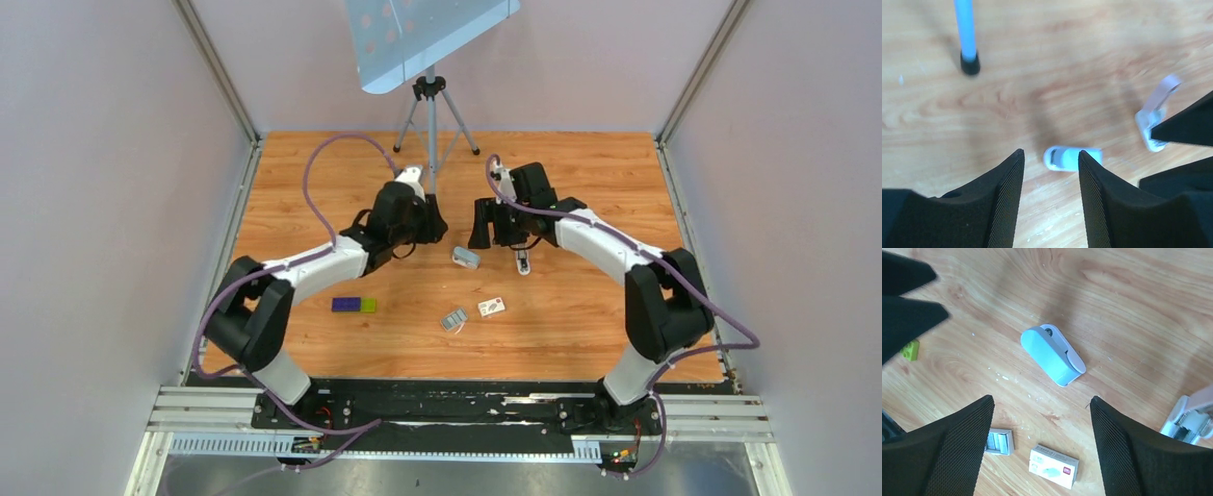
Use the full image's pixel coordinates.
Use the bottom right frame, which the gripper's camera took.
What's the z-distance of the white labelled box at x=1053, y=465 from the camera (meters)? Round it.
Depth: 0.25 meters.
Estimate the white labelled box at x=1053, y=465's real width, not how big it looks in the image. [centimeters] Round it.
3 centimeters, roughly.
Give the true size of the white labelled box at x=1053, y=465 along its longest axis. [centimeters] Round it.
That's around 6 centimeters.
